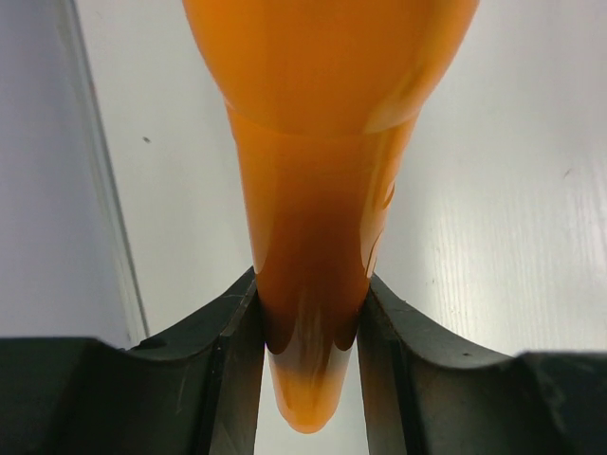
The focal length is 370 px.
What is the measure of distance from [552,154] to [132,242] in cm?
34.8

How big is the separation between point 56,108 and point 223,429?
420 mm

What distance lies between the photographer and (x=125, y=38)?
1.045ft

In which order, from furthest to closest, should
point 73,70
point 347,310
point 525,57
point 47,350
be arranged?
point 73,70
point 525,57
point 347,310
point 47,350

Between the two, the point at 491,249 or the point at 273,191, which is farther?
the point at 491,249

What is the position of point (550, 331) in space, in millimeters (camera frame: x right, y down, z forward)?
(172, 73, 260)

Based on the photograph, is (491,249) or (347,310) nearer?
(347,310)

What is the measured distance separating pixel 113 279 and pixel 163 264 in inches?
3.71

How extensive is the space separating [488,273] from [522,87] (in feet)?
0.423

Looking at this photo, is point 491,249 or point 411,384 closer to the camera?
point 411,384

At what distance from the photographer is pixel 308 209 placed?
0.250 feet

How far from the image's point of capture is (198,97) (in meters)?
0.308

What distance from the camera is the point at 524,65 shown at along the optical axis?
24.3 cm

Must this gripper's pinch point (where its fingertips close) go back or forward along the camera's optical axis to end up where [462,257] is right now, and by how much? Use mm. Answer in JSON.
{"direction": "forward", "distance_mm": 121}

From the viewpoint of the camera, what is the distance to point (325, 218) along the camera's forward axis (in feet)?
0.258

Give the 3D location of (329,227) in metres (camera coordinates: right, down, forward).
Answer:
(0.005, 0.000, 0.081)

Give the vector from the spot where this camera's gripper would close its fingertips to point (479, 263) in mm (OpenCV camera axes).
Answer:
(123, 7, 118)

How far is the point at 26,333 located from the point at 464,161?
0.386 m

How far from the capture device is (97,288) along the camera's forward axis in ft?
1.271

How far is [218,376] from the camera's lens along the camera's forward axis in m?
0.072

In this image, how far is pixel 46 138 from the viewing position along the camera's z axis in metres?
0.363

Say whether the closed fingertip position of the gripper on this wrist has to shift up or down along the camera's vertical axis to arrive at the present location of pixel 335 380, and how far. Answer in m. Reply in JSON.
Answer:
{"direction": "down", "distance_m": 0.039}

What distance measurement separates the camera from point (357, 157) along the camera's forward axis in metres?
0.068

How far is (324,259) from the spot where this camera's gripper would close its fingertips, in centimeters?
6.3

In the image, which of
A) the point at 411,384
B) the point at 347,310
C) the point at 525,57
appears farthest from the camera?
the point at 525,57

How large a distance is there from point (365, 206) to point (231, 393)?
51mm

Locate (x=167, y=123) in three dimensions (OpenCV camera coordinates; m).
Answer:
(-0.122, -0.090, 0.319)
